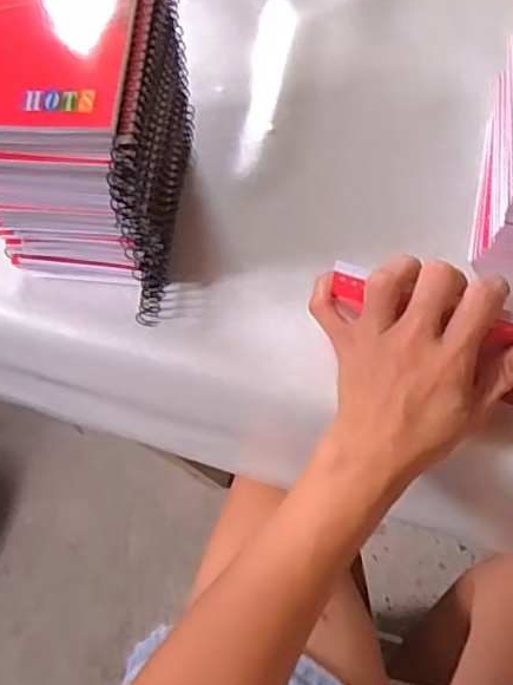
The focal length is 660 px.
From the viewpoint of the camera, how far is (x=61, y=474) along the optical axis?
1.120m

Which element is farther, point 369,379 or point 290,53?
point 290,53

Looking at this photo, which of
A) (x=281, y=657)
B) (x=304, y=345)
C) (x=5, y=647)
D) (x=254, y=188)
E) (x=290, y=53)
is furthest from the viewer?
(x=5, y=647)

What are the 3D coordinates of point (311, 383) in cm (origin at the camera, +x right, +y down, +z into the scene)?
(3.4, 2.2, 39.8)

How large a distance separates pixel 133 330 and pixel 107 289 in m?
0.032

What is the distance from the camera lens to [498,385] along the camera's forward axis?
0.346m

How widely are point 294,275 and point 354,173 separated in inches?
3.85

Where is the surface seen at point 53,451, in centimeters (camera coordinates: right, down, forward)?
(-32.8, 17.1, 112.1)

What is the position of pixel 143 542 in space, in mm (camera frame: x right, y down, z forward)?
(-179, 314, 1117)

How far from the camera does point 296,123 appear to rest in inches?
19.11

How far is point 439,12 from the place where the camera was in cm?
53.1

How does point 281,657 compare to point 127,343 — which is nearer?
point 281,657

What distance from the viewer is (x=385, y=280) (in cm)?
33.0

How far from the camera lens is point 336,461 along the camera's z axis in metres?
0.361

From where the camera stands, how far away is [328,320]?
368 millimetres

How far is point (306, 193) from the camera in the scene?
464mm

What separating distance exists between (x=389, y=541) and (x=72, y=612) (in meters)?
0.509

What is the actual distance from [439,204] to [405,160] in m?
0.045

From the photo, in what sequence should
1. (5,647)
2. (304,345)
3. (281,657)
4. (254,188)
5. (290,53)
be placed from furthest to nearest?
(5,647)
(290,53)
(254,188)
(304,345)
(281,657)

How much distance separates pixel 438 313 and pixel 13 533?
970mm

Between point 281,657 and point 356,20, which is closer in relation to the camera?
point 281,657

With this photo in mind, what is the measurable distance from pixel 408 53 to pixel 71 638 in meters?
0.972

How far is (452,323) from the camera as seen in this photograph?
0.329 metres
